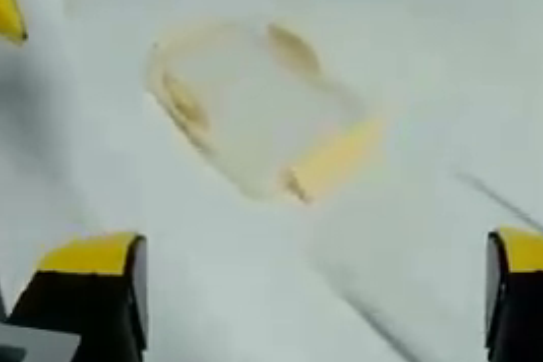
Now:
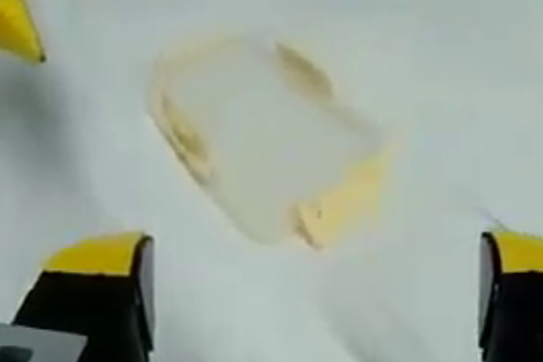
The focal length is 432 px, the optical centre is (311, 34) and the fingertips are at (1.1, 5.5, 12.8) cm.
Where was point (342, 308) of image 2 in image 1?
[334, 256]
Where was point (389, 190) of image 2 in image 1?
[376, 153]
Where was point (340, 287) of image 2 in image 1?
[331, 237]
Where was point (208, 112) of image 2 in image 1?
[207, 87]
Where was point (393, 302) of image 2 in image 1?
[382, 251]
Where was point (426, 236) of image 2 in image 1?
[412, 195]
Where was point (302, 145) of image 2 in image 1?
[293, 114]
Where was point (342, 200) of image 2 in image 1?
[331, 161]
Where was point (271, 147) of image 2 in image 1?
[265, 116]
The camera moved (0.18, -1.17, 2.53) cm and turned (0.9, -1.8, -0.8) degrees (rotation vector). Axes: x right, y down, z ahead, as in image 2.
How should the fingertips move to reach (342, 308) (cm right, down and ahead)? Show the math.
In image 1: (334, 256)
Lens distortion: too large to triangulate
Depth by eye: about 18.0 cm
Right of the camera: about 1.5 cm
Down from the camera: about 13.4 cm
Offset = (right, down, depth) - fingertips = (1.5, 13.4, 18.0) - (1.1, 5.5, 12.8) = (0.4, 7.9, 5.2) cm
Between the fingers? no
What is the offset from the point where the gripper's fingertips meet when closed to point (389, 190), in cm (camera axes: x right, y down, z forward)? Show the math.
In image 1: (376, 153)
Lens distortion: too large to triangulate
Depth by eye: about 24.4 cm
Right of the camera: about 4.6 cm
Down from the camera: about 9.3 cm
Offset = (right, down, depth) - fingertips = (4.6, 9.3, 24.4) - (1.1, 5.5, 12.8) = (3.5, 3.8, 11.6) cm
Between the fingers? no
